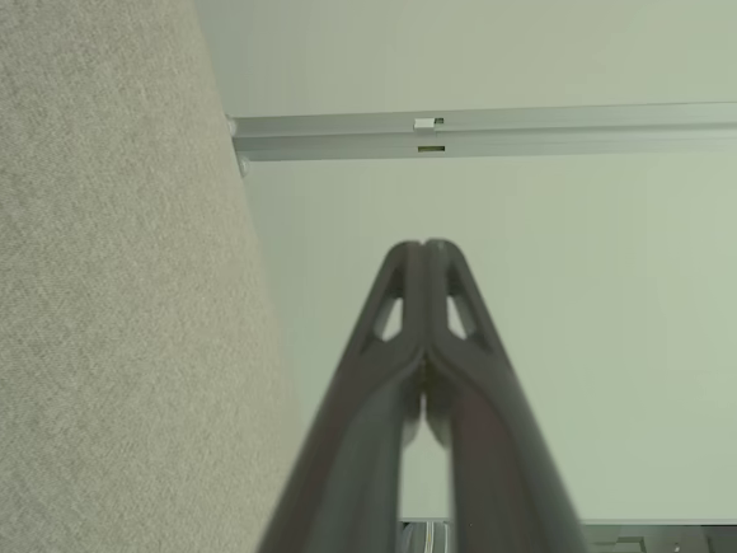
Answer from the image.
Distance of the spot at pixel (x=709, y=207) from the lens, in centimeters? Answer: The camera is separated from the spot at pixel (x=709, y=207) by 67 cm.
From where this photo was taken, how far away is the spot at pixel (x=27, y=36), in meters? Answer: The spot at pixel (x=27, y=36) is at a depth of 0.20 m.
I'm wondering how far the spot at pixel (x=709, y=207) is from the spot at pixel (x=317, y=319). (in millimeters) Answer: Measured in 3D, the distance from the spot at pixel (x=317, y=319) to the spot at pixel (x=709, y=207) is 522 mm.
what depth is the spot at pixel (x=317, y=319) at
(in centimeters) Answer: Seen from the camera, the spot at pixel (x=317, y=319) lies at a depth of 89 cm.
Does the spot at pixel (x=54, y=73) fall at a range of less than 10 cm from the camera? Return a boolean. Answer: False
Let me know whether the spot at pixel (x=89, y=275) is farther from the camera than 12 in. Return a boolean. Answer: False
